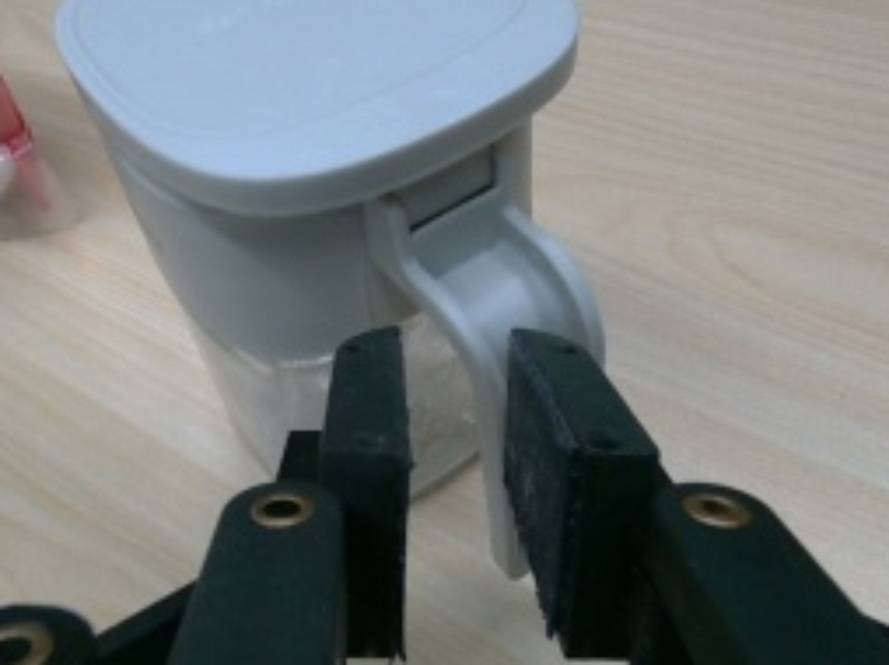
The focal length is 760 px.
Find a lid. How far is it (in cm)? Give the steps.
Pixel: (302, 57)
Endpoints: (71, 68), (568, 68)
Apparent size = 568 - 71 = 497 px
Real size ≈ 7.9 cm
Distance from the camera = focal length * real size / apparent size = 760 * 7.9 / 497 = 12.1 cm
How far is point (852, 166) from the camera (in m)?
0.258
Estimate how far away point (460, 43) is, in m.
0.119
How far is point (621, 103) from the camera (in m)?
0.293
